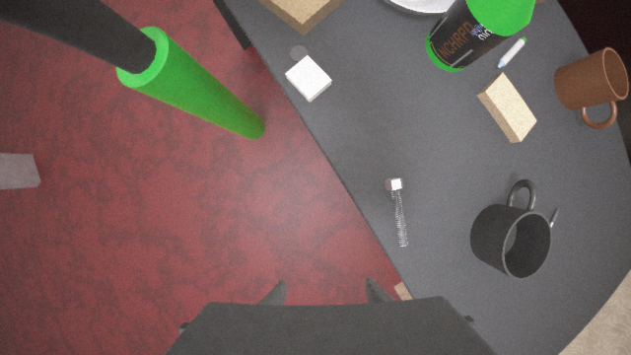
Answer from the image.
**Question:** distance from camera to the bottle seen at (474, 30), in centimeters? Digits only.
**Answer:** 22.7

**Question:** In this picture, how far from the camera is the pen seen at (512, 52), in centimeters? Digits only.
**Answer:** 32.1

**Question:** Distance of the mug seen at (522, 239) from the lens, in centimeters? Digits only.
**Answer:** 31.9

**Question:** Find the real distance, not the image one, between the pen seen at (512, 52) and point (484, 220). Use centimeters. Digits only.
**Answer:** 24.2

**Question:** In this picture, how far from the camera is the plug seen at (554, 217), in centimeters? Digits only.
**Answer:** 32.9

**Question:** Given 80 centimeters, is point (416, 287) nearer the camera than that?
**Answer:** Yes

